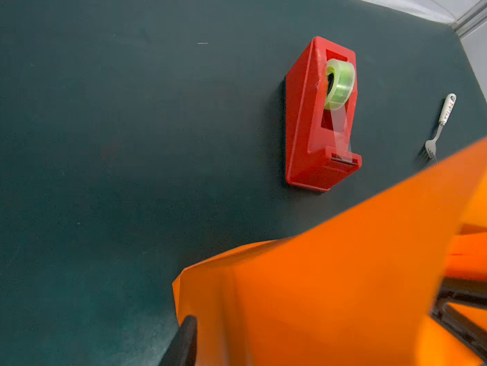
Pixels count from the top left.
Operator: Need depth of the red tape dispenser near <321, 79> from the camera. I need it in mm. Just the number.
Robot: 248
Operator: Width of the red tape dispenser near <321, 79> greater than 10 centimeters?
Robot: Nope
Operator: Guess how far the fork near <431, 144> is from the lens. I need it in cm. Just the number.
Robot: 38.2
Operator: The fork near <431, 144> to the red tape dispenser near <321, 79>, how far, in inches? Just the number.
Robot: 10.8
